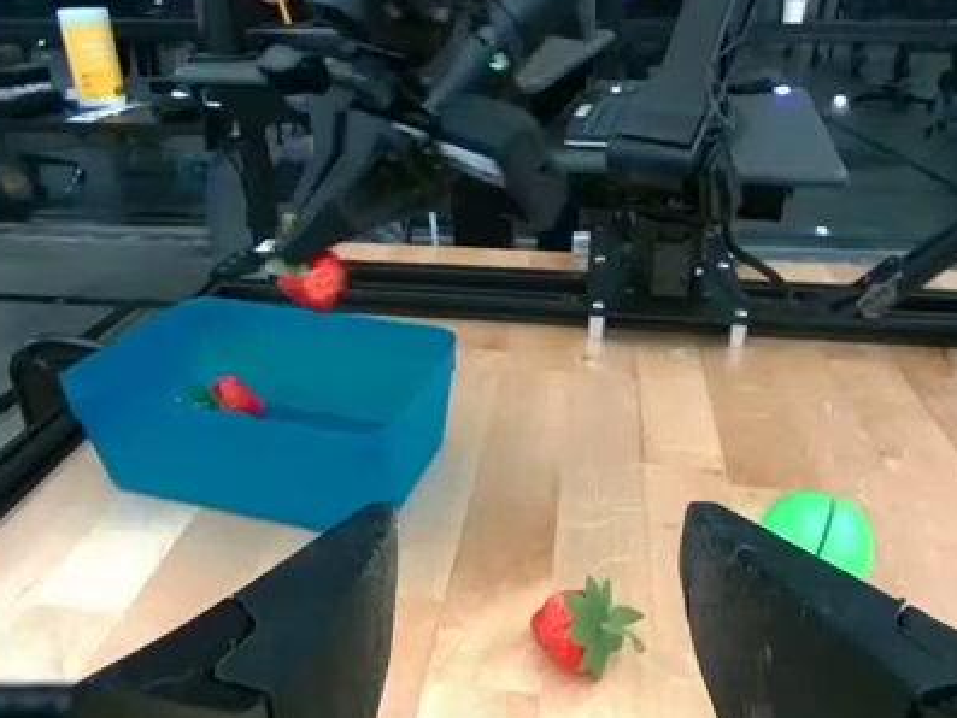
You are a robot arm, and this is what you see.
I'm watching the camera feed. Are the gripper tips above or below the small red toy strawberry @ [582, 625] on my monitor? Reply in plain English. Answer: The gripper tips appear above the small red toy strawberry @ [582, 625] in the image.
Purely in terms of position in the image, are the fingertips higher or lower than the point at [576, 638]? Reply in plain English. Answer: In the image, the fingertips appear higher than the point at [576, 638].
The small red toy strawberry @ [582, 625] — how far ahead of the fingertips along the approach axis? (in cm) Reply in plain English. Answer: Moving straight along its axis, the tool tip reaches the level of the small red toy strawberry @ [582, 625] after 16.3 centimeters.
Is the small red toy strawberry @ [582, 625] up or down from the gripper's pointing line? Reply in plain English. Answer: In the gripper frame, the vertical direction toward the small red toy strawberry @ [582, 625] is down.
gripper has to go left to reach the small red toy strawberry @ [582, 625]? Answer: Nope.
